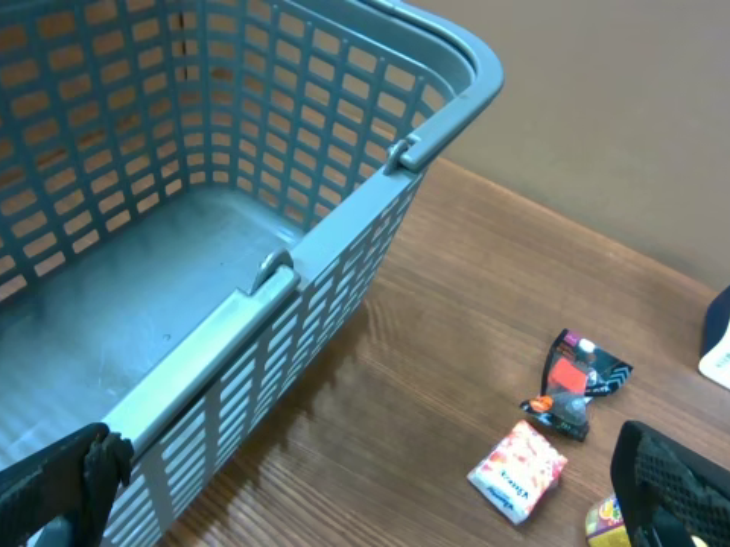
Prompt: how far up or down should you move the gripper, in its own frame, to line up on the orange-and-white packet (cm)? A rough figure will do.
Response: 25 cm down

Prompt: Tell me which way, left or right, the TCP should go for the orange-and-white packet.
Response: right

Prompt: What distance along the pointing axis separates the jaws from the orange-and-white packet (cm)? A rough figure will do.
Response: roughly 23 cm

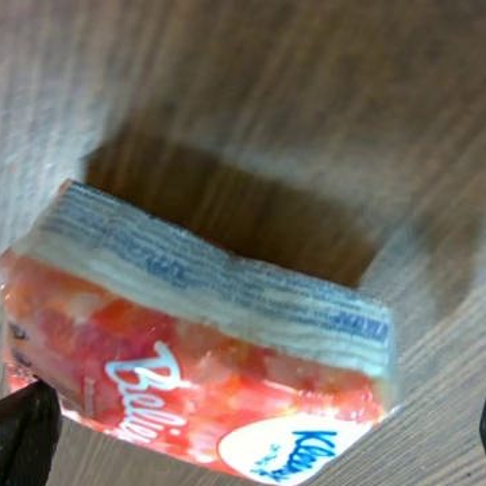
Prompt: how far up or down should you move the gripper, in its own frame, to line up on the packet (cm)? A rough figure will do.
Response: 2 cm up

